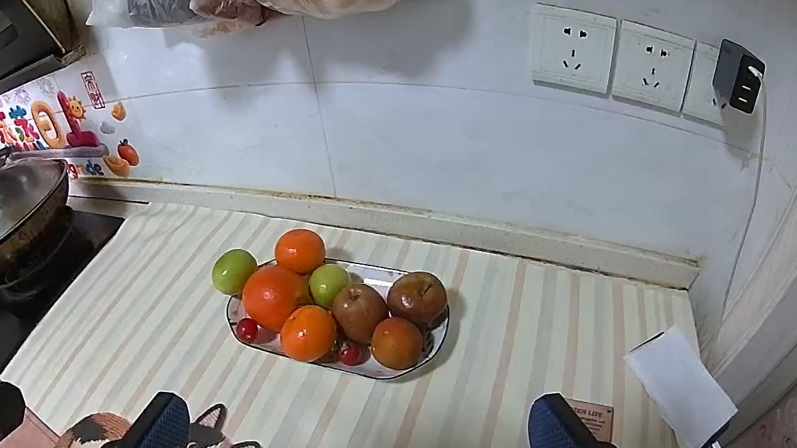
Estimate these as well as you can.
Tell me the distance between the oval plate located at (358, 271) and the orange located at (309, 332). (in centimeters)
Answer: 14.7 centimeters.
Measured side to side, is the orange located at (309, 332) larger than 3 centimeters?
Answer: Yes.
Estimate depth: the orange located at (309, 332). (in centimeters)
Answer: 43.2 centimeters.
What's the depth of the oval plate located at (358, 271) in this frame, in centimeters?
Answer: 55.3 centimeters.
